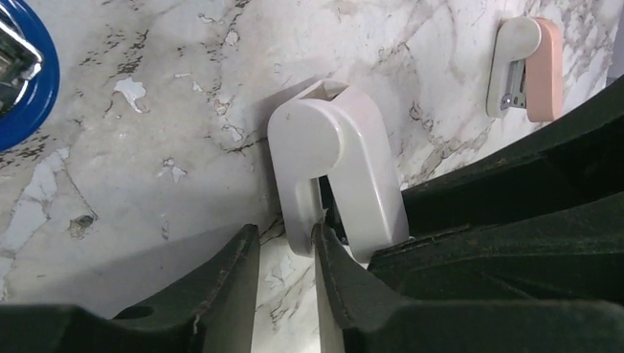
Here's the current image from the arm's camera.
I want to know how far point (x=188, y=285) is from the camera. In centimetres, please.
That's 8.9 centimetres.
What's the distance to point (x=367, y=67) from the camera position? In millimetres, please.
Maybe 177 millimetres.
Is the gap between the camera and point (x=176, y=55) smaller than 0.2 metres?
Yes
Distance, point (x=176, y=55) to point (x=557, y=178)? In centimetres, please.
Roughly 12.2 centimetres in a straight line.
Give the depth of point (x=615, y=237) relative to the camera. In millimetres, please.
Around 96 millimetres.
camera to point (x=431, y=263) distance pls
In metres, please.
0.126 metres or so.
